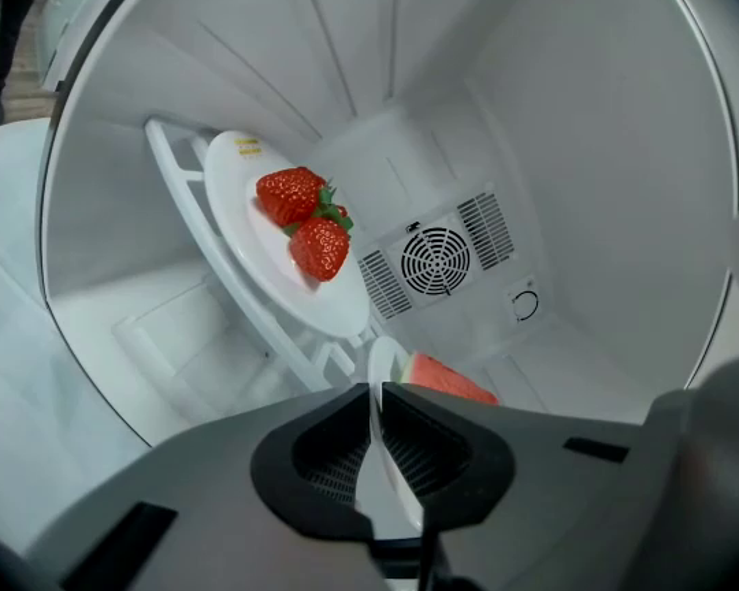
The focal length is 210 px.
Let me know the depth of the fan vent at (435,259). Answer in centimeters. approximately 21.5 cm
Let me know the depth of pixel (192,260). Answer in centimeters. approximately 20.3 cm
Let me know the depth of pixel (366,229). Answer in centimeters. approximately 21.9 cm
